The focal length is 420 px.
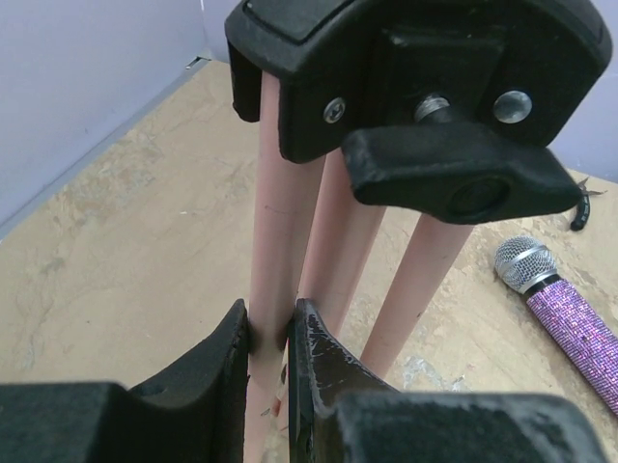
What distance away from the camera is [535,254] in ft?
1.265

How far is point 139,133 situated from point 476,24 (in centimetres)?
52.2

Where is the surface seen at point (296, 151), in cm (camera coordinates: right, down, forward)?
(-0.2, -1.6, 8.2)

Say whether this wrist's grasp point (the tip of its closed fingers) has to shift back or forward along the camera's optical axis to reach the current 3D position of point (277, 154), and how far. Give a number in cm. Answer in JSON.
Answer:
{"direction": "back", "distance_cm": 6.1}

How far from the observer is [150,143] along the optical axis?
515 millimetres

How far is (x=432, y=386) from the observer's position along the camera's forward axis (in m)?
0.350

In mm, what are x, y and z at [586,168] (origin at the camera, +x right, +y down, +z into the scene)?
(381, -87, 573)

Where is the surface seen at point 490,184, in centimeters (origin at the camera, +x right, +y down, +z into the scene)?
(3.4, -0.9, 8.0)

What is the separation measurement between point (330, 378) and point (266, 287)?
0.131 ft

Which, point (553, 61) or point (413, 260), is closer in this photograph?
point (553, 61)

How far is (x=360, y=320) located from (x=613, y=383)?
20.6 centimetres

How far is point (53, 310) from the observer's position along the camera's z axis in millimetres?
366

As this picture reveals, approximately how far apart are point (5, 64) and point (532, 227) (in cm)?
57.7

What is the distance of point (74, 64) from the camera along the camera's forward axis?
0.467 m

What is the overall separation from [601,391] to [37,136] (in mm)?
601

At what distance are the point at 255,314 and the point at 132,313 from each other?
0.953ft

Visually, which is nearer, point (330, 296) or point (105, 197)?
point (330, 296)

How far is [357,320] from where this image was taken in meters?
0.384

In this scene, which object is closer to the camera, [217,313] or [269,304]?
[269,304]

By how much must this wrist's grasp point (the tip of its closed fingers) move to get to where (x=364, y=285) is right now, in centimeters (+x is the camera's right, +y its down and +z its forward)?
(6.5, 2.6, 26.1)

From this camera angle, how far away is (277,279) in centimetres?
11.2

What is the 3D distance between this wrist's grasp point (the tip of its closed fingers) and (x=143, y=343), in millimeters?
255

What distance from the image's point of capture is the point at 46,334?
35.2 cm

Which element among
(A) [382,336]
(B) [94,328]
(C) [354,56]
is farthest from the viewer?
(B) [94,328]

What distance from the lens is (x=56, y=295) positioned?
376 millimetres

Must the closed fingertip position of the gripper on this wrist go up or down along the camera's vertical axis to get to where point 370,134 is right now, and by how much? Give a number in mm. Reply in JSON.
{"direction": "up", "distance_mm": 44}

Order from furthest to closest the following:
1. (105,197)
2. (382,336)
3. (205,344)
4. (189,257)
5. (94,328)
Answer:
(105,197), (189,257), (94,328), (382,336), (205,344)
